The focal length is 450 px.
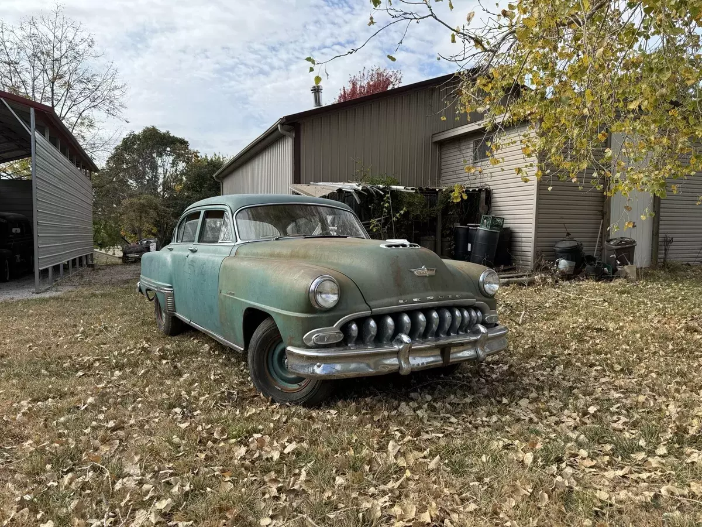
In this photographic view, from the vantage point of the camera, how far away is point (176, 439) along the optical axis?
2998 millimetres

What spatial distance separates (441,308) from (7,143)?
1601 centimetres

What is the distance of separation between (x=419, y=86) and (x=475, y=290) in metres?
11.5

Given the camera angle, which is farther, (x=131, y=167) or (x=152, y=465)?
(x=131, y=167)

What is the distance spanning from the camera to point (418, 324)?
10.8 feet

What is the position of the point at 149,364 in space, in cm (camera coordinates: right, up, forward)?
(-210, -105, 464)

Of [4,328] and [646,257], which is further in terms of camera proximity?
[646,257]

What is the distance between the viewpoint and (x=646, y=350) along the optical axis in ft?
16.8

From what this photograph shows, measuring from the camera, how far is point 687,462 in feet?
8.85

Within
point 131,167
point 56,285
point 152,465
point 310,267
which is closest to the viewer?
point 152,465

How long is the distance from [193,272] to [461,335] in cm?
283

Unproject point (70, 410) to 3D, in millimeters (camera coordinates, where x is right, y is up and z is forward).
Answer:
(-2229, -1165, 3543)

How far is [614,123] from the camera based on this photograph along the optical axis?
202 inches

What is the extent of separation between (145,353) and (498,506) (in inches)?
165

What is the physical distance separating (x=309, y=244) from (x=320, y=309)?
3.14ft

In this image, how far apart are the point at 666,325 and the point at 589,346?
67.3 inches

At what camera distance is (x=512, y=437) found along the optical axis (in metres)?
3.06

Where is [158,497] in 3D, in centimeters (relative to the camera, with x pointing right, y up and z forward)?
(-105, -128, 244)

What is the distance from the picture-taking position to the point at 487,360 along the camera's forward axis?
4.85 m

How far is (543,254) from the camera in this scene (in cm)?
1097

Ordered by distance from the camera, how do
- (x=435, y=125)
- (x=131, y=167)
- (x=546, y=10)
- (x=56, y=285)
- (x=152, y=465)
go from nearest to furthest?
(x=152, y=465) → (x=546, y=10) → (x=56, y=285) → (x=435, y=125) → (x=131, y=167)

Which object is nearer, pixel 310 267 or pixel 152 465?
pixel 152 465

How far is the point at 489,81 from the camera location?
620cm
